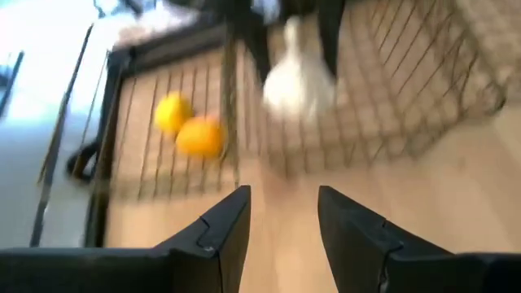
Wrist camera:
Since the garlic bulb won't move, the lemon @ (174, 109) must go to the right in the image to meet it.
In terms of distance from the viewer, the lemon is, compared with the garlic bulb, farther.
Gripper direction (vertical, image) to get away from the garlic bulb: down.
